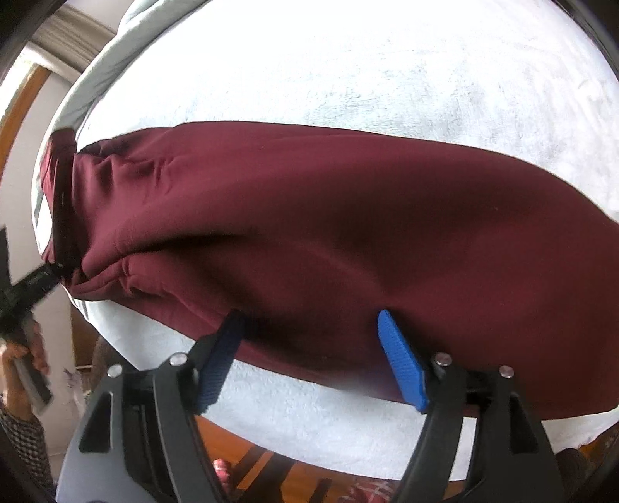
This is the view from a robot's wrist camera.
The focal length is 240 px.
- Work out how far pixel (292, 353) is from the camera's viewpoint. Answer in mm. A rough figure will do.
- About 120mm
- What's the spatial distance between pixel (336, 140) and pixel (292, 353), in mm? A rough figure will do.
- About 116mm
- Estimate how far from the lens pixel (266, 444) is. Answer in mm. A rough figure will do.
- About 129mm
- I need to know which of pixel (247, 279) and pixel (383, 320) is farther from the camera.
- Pixel (247, 279)
- depth of pixel (336, 140)
Answer in mm. A rough figure will do.
- About 114mm
- What's the depth of pixel (323, 433) in this frame, in mm? A rough figure will do.
- About 119mm
